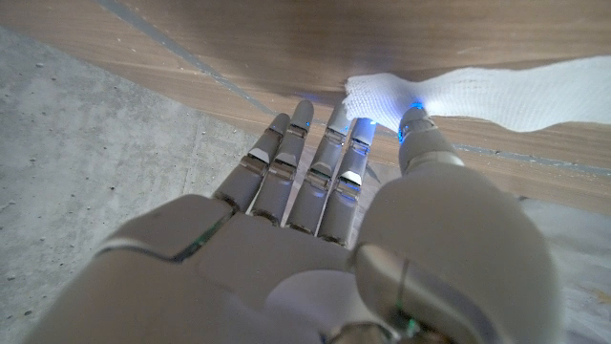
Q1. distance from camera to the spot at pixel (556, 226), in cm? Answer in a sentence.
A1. The depth is 35.3cm.

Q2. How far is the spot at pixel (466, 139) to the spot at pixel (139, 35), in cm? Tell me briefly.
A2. Around 24.2cm, point to point.

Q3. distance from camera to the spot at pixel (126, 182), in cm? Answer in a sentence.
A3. The spot at pixel (126, 182) sits about 33.3cm away.

